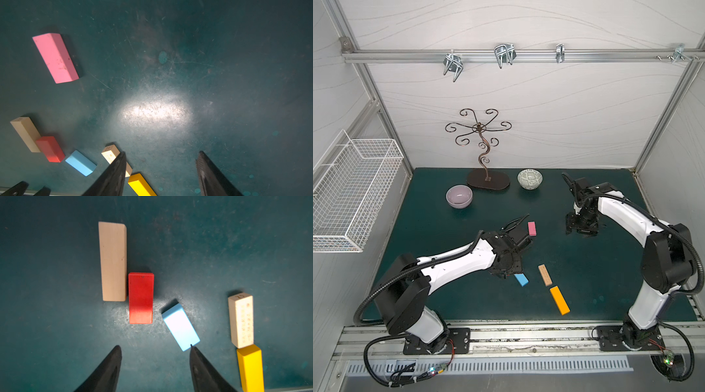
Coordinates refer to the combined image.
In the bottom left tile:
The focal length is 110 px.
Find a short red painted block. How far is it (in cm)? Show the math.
Pixel: (141, 298)
Opposite edges: (141, 272), (141, 323)
Size in the image = 323 - 272 = 51 px
Actual size ≈ 5.4 cm
Depth = focal length · actual size / size in the image = 110 · 5.4 / 51 = 11.6 cm
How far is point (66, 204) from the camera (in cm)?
10.8
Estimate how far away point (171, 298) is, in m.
0.141
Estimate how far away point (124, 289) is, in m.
0.116
